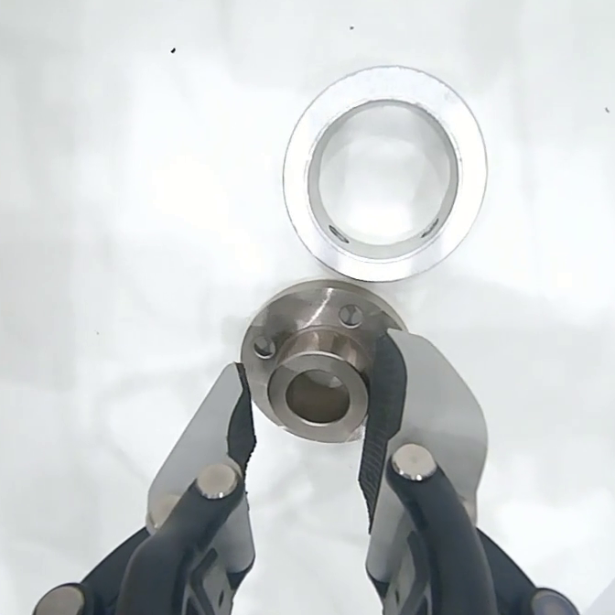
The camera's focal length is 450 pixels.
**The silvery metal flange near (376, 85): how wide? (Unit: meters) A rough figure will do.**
About 0.05 meters.

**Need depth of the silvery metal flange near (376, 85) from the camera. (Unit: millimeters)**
Depth: 100 millimeters.

